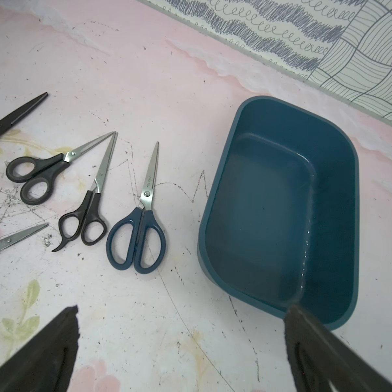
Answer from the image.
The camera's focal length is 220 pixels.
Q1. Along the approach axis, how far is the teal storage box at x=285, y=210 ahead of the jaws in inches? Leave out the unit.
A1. 8.0

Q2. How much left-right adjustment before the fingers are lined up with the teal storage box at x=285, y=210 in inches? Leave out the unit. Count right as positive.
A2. 5.8

